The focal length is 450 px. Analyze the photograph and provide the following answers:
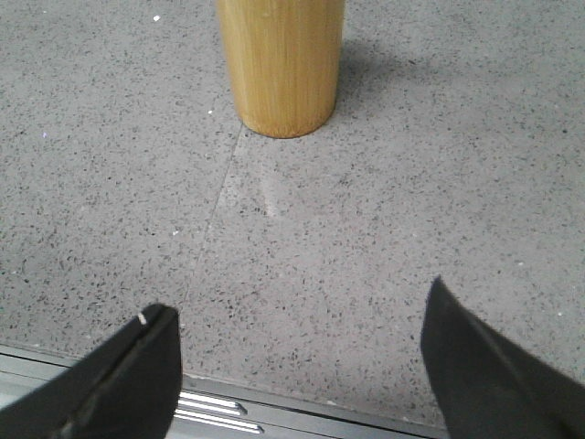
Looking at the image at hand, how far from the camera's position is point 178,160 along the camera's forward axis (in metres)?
0.330

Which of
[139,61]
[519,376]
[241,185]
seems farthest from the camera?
[139,61]

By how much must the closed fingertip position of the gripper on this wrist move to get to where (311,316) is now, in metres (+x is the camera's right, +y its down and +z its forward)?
(0.010, 0.032, 0.149)

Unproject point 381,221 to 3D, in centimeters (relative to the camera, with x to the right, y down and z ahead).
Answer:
(6.1, 0.9, 29.7)

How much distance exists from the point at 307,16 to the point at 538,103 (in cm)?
20.4

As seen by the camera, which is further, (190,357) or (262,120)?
(262,120)

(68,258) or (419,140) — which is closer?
(68,258)

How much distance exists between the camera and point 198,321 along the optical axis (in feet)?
0.875

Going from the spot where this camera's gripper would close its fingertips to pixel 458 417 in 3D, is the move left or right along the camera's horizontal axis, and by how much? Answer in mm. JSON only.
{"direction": "right", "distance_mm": 32}

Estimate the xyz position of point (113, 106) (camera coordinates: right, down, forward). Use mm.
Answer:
(-139, -81, 359)

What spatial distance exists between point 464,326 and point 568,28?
1.321ft

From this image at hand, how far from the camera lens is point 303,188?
313 mm

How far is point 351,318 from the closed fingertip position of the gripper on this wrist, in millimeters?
155

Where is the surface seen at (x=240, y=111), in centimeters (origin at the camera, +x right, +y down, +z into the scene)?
(-3.6, -7.3, 33.4)

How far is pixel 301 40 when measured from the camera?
0.874 ft

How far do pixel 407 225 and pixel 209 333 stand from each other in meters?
0.142

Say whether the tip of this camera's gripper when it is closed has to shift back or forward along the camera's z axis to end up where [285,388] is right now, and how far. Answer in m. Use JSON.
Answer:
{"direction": "forward", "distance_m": 0.129}

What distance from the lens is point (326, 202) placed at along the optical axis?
30.7 centimetres

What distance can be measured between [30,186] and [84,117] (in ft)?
0.223

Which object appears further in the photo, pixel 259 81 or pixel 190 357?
pixel 259 81

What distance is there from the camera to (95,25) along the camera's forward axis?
413mm

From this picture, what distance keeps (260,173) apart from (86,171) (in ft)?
0.414

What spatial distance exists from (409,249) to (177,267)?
0.484ft

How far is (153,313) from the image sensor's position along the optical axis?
0.105 metres

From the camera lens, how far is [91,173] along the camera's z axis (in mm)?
326

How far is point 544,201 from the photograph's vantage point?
30.1cm

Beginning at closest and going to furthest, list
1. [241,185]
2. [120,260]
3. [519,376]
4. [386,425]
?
1. [519,376]
2. [386,425]
3. [120,260]
4. [241,185]
